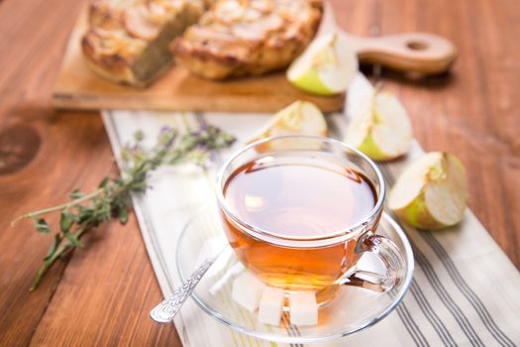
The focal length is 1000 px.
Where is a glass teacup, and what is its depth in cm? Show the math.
Location: (306, 215)
Edges: (227, 162), (403, 277)
Size in pixels = √((403 - 227)² + (277 - 162)²) = 210 px
Physical size ≈ 11.2 cm
Depth = focal length · physical size / size in pixels = 1000 · 11.2 / 210 = 53.3 cm
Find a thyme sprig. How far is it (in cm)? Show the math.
Location: (123, 188)
Edges: (32, 286), (214, 127)
Size in pixels = √((214 - 32)² + (286 - 127)²) = 242 px
Physical size ≈ 15.5 cm
Depth = focal length · physical size / size in pixels = 1000 · 15.5 / 242 = 64.0 cm
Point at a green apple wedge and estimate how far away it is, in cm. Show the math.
Location: (431, 191)
Edges: (401, 218), (461, 163)
Size in pixels = √((461 - 401)² + (218 - 163)²) = 81 px
Physical size ≈ 4.9 cm
Depth = focal length · physical size / size in pixels = 1000 · 4.9 / 81 = 60.5 cm
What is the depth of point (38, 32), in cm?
85.2
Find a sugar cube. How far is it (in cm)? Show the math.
Location: (248, 290)
Edges: (245, 272), (250, 311)
Size in pixels = √((250 - 245)² + (311 - 272)²) = 39 px
Physical size ≈ 2.1 cm
Depth = focal length · physical size / size in pixels = 1000 · 2.1 / 39 = 53.8 cm
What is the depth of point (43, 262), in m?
0.59
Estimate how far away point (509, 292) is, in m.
0.56
